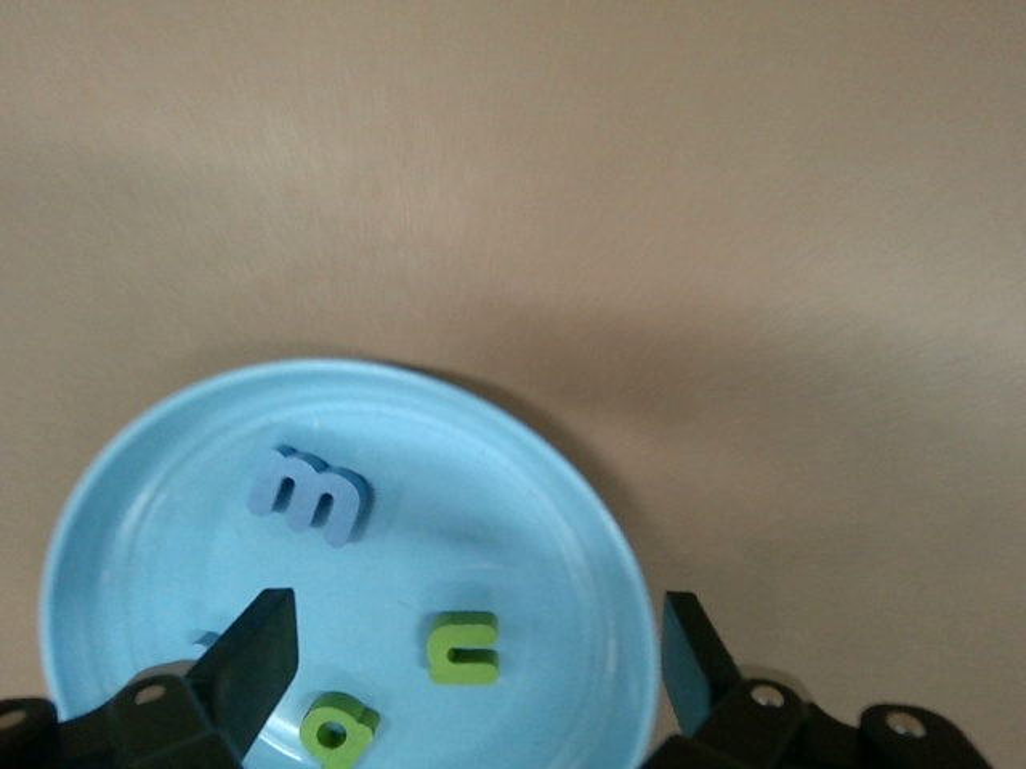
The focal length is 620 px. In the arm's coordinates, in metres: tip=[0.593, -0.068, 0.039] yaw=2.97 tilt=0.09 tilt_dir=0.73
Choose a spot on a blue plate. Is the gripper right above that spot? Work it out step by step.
Blue plate: pixel (483, 481)
Spot straight below the gripper: (495, 553)
Error right in the picture ≈ -0.003 m
Error up in the picture ≈ 0.026 m
Picture right, in the arm's axes = (cos(yaw), sin(yaw)) = (cos(2.97), sin(2.97)) = (-0.985, 0.171)
Picture up, in the arm's axes = (-sin(yaw), cos(yaw)) = (-0.171, -0.985)
Move = error right × picture right + error up × picture up = -0.003 × (-0.985, 0.171) + 0.026 × (-0.171, -0.985) = (-0.001, -0.026) m
New position = tip + move = (0.593, -0.068) + (-0.001, -0.026) = (0.592, -0.094) m
Distance to move = √((-0.001)² + (-0.026)²) = 0.026 m
Lined up (within 0.02 m)? 0.026 ≥ 0.02, so no
